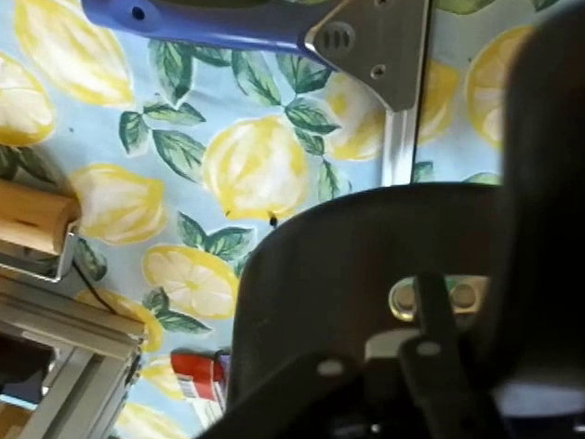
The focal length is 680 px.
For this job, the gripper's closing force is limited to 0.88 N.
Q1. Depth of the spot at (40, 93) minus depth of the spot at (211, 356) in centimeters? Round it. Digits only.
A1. -12

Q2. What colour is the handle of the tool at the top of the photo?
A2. The handle is blue.

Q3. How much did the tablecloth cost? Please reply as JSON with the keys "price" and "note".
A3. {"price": null, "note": "The photo doesn't show what the tablecloth cost, so I can't tell."}

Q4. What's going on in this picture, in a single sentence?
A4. A dark gripper reaches over a light blue tablecloth printed with lemons, with a blue-handled squeegee-like tool at the top and a wooden handle and grey frame pieces at the left.

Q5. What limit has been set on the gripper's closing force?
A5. The closing force is limited to 0.88 N.

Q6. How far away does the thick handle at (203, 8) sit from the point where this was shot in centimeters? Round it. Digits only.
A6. 34

